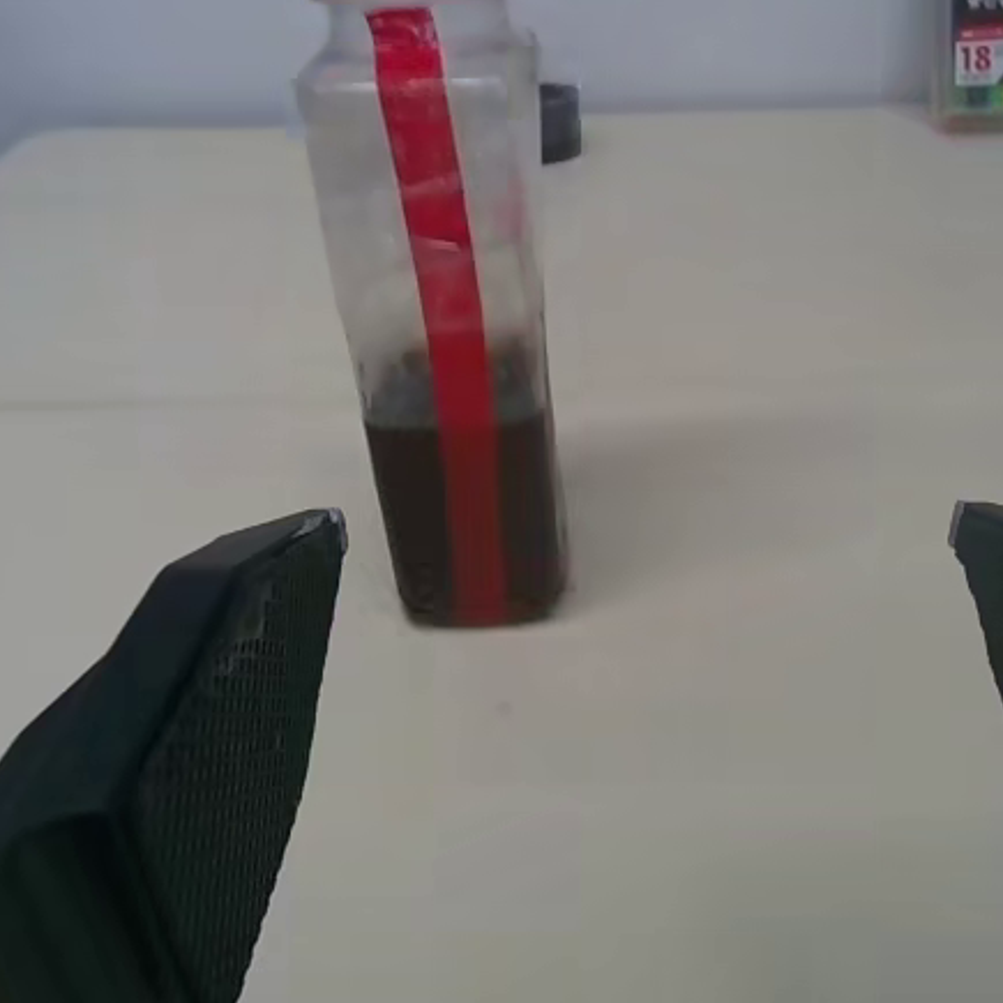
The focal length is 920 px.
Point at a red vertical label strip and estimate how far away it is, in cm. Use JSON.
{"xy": [409, 54], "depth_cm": 16.6}
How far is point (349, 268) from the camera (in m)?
0.19
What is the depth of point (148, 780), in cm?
5.9
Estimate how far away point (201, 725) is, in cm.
6.5
